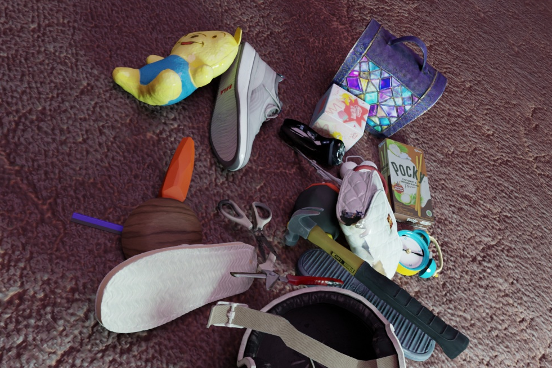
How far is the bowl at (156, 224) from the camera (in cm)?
76.0
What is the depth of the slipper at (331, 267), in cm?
87.2
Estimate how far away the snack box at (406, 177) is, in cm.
110.8
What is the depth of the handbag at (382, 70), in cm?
110.8
